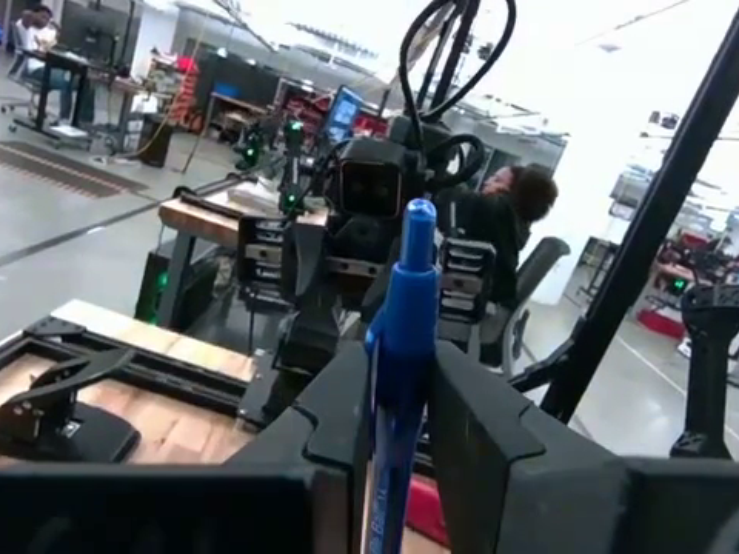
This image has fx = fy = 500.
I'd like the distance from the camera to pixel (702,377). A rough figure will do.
About 0.75 meters from the camera.
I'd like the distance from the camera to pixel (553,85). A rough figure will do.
About 4.77 meters from the camera.
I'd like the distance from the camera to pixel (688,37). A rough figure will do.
About 4.34 meters from the camera.
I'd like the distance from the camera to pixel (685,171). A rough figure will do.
About 0.60 meters from the camera.
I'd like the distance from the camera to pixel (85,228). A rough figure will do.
About 3.56 meters from the camera.
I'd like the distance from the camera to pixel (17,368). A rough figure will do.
About 0.63 meters from the camera.
